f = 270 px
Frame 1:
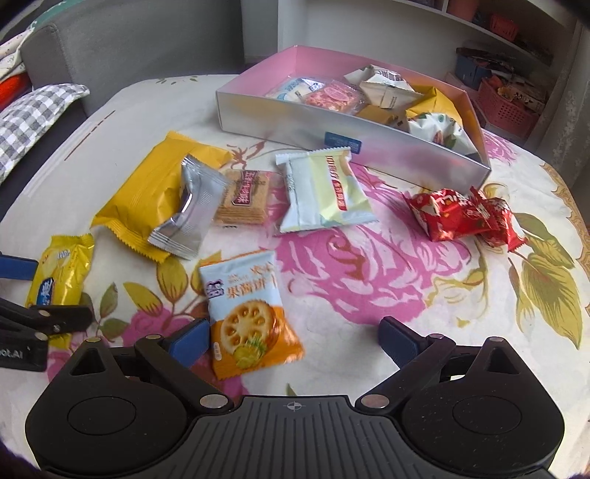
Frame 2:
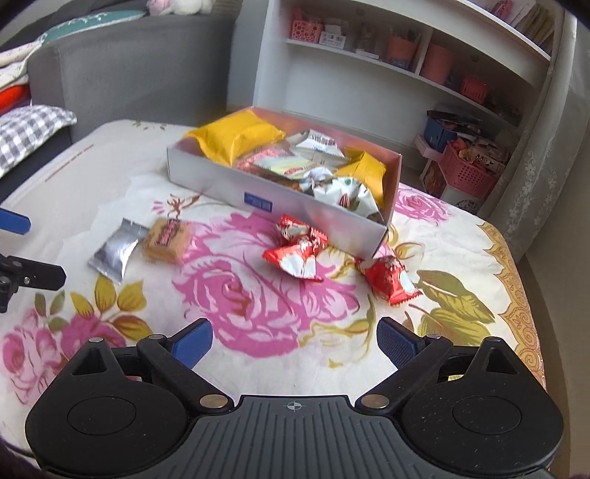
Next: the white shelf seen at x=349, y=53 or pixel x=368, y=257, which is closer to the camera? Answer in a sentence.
Of pixel x=368, y=257 and the white shelf seen at x=349, y=53, the one nearer the lens is pixel x=368, y=257.
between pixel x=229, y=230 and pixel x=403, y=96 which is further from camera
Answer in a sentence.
Of the two, pixel x=229, y=230 and pixel x=403, y=96, the farther is pixel x=403, y=96.
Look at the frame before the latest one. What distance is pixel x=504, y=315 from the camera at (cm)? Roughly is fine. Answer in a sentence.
Pixel x=504, y=315 is at a depth of 16 cm.
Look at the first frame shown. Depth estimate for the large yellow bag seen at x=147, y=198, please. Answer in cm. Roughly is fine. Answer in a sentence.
The large yellow bag seen at x=147, y=198 sits 16 cm from the camera.
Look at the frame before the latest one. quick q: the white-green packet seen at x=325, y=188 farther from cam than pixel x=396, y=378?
yep
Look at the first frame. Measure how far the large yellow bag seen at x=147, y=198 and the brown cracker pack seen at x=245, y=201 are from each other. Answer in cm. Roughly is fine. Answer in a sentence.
The direct distance between the large yellow bag seen at x=147, y=198 and the brown cracker pack seen at x=245, y=201 works out to 7 cm.
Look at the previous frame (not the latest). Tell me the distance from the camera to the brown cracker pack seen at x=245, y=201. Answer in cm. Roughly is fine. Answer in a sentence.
The camera's distance to the brown cracker pack seen at x=245, y=201 comes out to 18 cm.
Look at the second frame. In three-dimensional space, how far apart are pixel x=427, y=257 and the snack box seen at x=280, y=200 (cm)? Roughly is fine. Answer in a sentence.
distance from pixel x=427, y=257 to the snack box seen at x=280, y=200 is roughly 17 cm
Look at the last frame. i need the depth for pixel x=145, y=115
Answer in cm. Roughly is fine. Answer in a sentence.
The depth at pixel x=145, y=115 is 61 cm.
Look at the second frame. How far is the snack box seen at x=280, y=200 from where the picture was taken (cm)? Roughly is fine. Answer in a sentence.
The snack box seen at x=280, y=200 is at a depth of 26 cm.
